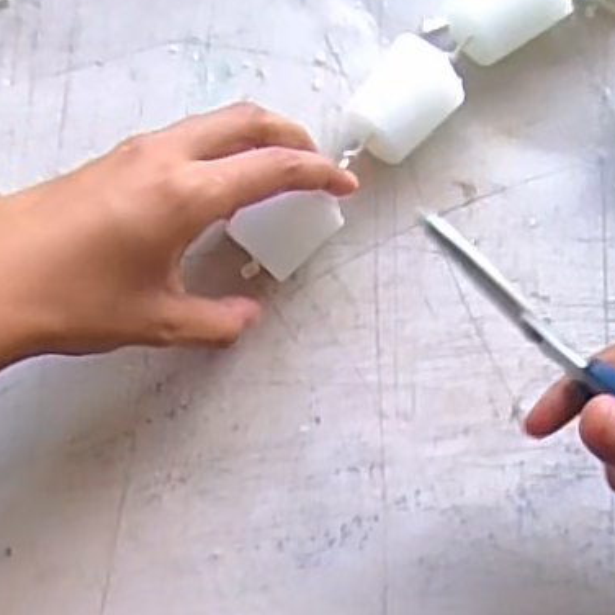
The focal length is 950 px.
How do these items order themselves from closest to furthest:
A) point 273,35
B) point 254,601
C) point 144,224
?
point 144,224
point 254,601
point 273,35

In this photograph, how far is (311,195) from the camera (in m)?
0.389

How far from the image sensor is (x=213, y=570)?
1.311 ft

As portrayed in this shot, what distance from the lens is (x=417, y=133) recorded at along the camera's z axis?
1.375ft

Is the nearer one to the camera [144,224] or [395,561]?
[144,224]

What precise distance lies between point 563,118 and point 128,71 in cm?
20.1

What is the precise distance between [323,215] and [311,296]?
45 millimetres

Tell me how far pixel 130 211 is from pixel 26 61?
0.499 ft

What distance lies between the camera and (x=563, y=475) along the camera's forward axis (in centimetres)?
41.1

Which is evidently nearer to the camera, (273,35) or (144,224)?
(144,224)

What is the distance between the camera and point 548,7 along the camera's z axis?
42.5 centimetres

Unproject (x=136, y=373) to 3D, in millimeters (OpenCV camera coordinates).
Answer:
(-75, 29, 417)

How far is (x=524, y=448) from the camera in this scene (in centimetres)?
41.4

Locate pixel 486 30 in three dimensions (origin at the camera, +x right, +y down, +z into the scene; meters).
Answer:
(0.078, -0.120, 0.427)

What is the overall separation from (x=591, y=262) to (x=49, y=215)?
0.782 feet

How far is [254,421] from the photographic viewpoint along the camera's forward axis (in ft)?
1.359

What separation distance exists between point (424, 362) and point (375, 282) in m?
0.042

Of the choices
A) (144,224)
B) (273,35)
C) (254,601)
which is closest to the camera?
(144,224)

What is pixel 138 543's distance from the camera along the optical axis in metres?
0.402

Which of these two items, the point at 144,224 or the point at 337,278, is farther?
the point at 337,278

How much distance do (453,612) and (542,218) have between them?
180 mm

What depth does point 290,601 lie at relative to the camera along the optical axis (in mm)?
397

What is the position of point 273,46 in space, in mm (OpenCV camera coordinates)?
(-15, -119, 450)
